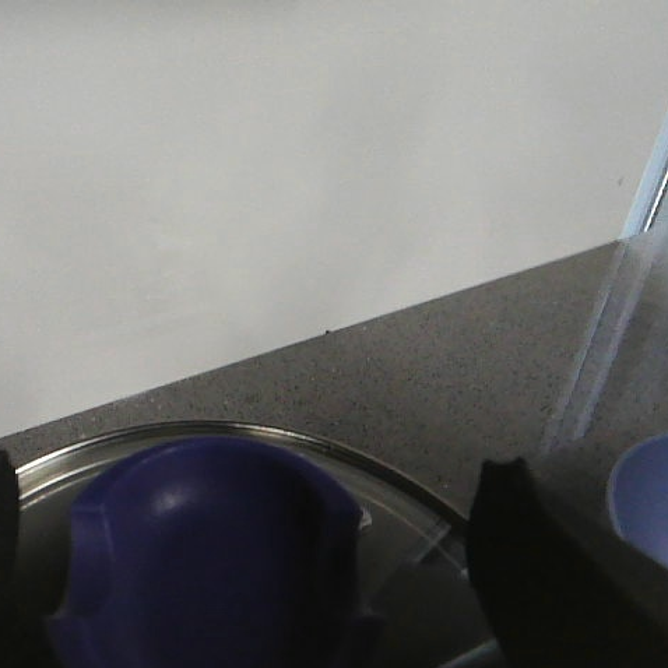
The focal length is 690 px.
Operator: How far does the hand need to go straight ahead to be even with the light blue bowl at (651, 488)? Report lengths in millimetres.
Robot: ~180 millimetres
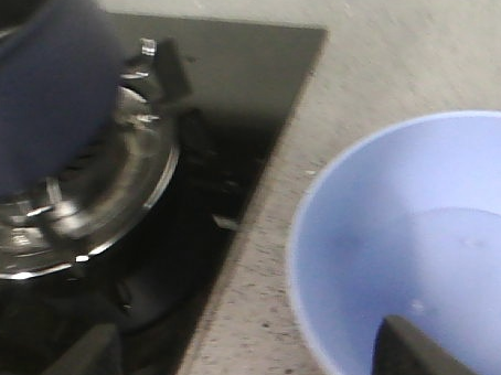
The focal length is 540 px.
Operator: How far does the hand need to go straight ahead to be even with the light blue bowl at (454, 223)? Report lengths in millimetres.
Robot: ~166 millimetres
